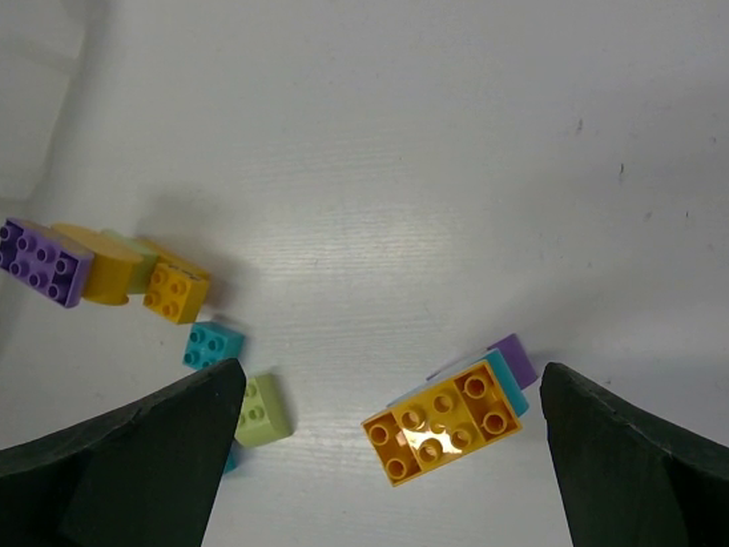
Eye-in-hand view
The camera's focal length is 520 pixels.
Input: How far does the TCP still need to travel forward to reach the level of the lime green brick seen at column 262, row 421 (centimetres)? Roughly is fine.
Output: About 9 cm.
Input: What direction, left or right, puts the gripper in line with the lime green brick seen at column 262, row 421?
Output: Left.
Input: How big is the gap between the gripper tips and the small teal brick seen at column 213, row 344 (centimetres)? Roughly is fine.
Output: About 25 cm.
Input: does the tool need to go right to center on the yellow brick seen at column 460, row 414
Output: Yes.
